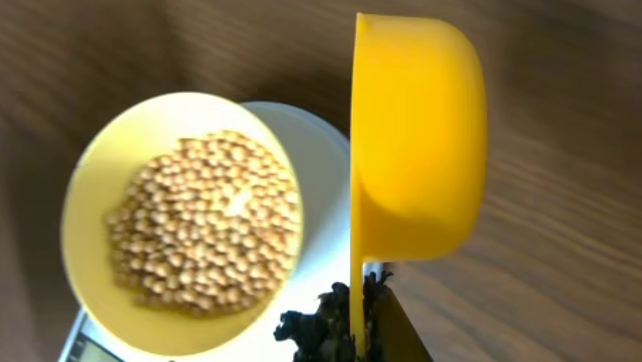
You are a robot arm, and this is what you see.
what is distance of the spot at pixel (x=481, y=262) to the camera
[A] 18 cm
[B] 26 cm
[B]

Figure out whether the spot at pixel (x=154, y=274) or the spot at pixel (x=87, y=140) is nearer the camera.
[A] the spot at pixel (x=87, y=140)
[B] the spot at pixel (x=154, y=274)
[B]

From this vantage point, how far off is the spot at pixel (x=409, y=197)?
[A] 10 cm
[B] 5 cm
[A]

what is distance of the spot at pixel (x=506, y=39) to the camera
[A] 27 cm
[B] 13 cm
[A]

